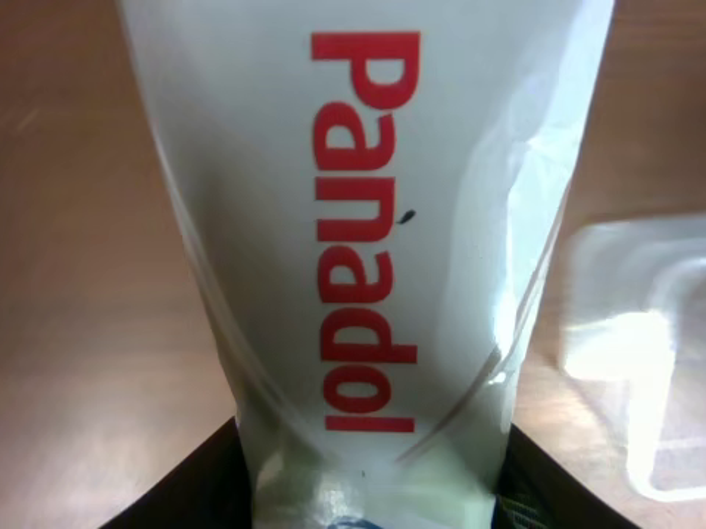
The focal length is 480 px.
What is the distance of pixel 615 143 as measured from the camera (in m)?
0.281

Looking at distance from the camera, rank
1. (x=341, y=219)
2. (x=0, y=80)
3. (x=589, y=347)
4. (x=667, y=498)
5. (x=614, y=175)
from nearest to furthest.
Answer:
1. (x=341, y=219)
2. (x=0, y=80)
3. (x=614, y=175)
4. (x=589, y=347)
5. (x=667, y=498)

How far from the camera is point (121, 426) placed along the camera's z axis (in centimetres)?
31.2

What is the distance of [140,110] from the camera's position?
0.261 m

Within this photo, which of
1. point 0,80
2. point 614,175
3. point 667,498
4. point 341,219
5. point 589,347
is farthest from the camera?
point 667,498

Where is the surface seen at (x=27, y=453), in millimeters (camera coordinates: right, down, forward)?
(-209, 121, 312)

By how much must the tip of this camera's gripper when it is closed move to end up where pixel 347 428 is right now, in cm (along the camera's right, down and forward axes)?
(-0.4, -1.0, -2.6)

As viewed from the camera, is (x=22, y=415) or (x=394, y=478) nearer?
(x=394, y=478)

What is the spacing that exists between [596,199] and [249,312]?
0.282m

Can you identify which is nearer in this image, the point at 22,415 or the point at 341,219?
the point at 341,219

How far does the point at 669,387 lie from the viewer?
333 mm

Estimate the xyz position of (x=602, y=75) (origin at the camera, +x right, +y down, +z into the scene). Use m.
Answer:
(0.145, -0.110, 0.270)

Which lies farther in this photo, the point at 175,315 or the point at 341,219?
the point at 175,315

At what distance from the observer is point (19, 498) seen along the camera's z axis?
1.054 feet

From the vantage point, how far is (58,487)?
321 millimetres

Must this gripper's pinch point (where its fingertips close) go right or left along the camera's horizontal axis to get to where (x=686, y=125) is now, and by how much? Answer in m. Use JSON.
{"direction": "right", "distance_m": 0.200}

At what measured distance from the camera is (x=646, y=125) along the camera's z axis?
11.00 inches

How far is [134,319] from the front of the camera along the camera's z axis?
29.2 cm

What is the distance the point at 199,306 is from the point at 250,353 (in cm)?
23.9

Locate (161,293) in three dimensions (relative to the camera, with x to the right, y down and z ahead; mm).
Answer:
(-114, 17, 289)

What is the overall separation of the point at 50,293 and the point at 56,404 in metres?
0.074

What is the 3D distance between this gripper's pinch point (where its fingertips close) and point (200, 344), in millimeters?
227

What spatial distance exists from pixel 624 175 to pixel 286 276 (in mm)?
290

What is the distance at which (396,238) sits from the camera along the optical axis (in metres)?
0.062

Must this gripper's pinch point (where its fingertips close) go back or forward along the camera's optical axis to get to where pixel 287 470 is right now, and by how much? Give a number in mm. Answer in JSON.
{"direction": "back", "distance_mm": 23}

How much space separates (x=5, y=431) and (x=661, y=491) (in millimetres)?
470
